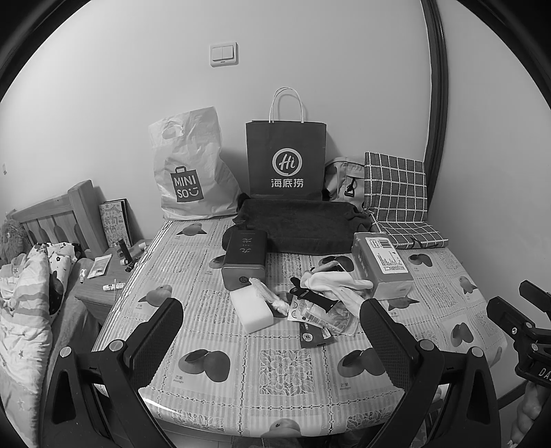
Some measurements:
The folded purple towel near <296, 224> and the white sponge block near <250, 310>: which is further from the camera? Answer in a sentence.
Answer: Between the white sponge block near <250, 310> and the folded purple towel near <296, 224>, the one that lies farther from the camera is the folded purple towel.
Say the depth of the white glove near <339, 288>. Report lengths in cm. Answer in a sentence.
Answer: Measured from the camera, the white glove near <339, 288> is 32.7 cm away.
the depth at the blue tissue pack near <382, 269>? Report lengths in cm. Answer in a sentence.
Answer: The picture puts the blue tissue pack near <382, 269> at a depth of 36.0 cm.
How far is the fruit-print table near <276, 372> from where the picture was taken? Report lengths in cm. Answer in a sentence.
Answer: The fruit-print table near <276, 372> has a depth from the camera of 26.6 cm.
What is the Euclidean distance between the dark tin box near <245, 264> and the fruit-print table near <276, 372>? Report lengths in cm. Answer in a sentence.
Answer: Between the dark tin box near <245, 264> and the fruit-print table near <276, 372>, the distance is 19.1 cm.
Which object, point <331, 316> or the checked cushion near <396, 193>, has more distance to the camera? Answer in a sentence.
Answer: Comparing point <331, 316> with the checked cushion near <396, 193>, the object at greater depth is the checked cushion near <396, 193>.
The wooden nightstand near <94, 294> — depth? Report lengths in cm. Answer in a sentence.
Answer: The z-distance from the camera to the wooden nightstand near <94, 294> is 54.3 cm.
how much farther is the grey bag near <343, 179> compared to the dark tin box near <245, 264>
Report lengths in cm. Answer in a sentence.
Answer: Seen from the camera, the grey bag near <343, 179> lies further off than the dark tin box near <245, 264> by about 25.0 cm.
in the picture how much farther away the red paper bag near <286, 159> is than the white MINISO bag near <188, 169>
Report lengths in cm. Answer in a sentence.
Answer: The depth of the red paper bag near <286, 159> exceeds that of the white MINISO bag near <188, 169> by 8.0 cm.
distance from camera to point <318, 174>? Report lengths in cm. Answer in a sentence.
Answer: Point <318, 174> is at a depth of 59.7 cm.
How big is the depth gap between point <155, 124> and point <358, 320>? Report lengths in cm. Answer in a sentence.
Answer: Seen from the camera, point <155, 124> lies further off than point <358, 320> by about 11.9 cm.
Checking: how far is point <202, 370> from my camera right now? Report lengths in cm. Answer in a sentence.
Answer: Measured from the camera, point <202, 370> is 26.3 cm away.
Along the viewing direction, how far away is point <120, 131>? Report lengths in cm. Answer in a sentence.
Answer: The camera sees point <120, 131> at a depth of 57.8 cm.
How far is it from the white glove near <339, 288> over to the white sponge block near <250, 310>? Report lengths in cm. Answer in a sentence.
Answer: The vector from the white glove near <339, 288> to the white sponge block near <250, 310> has a length of 14.8 cm.
